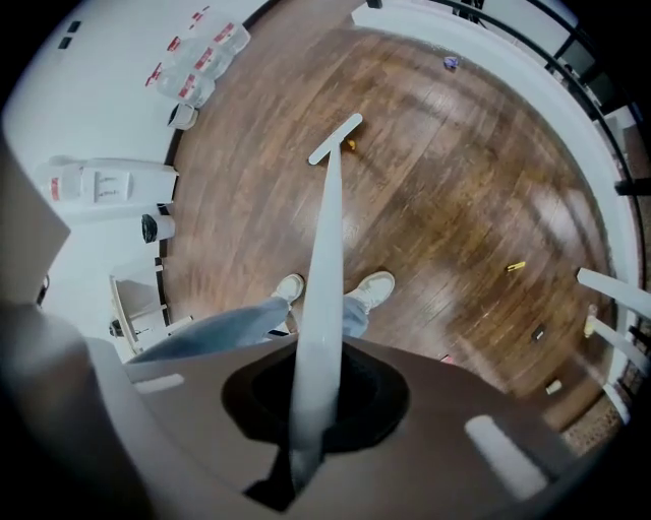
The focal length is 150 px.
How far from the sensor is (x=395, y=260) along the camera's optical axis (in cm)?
50.5

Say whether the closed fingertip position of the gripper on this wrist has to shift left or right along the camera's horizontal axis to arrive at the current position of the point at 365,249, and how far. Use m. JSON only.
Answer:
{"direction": "right", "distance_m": 0.163}

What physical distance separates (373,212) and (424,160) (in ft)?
0.822

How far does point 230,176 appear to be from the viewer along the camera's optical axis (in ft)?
2.397

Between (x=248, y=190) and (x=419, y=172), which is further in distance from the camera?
(x=248, y=190)

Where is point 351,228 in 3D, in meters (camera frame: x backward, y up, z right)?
(-0.544, 0.103, 0.106)

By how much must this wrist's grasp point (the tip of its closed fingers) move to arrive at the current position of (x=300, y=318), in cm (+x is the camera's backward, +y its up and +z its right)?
(-60.9, -25.1, -9.9)

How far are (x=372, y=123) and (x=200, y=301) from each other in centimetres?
171.0

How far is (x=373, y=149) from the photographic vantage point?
0.457 metres

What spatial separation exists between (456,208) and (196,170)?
1537 millimetres

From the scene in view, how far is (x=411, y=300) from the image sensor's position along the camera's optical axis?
0.505 meters

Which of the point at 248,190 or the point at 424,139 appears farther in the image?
the point at 248,190

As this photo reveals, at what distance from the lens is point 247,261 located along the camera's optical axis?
2.562 ft

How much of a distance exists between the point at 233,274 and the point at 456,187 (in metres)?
1.137

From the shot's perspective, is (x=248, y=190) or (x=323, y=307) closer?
(x=323, y=307)

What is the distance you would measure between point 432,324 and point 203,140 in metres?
1.738

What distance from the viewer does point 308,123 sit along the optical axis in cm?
51.8

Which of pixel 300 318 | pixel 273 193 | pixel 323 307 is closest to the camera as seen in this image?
pixel 323 307

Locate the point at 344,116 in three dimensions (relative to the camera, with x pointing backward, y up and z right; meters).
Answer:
(-0.463, 0.537, 0.085)

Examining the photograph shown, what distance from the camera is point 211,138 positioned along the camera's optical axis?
2.502 feet

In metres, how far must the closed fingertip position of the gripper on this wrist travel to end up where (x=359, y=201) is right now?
0.496

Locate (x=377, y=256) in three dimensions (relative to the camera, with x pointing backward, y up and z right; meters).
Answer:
(-0.526, 0.000, 0.198)

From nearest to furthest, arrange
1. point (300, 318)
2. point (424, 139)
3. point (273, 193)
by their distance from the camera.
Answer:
point (424, 139), point (273, 193), point (300, 318)

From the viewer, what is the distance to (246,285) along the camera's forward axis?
2.702ft

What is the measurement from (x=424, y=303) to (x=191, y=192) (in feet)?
5.268

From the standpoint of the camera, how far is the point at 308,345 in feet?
0.261

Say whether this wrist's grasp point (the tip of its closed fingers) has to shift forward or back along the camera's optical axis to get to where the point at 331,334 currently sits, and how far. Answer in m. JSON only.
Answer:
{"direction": "back", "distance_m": 0.023}
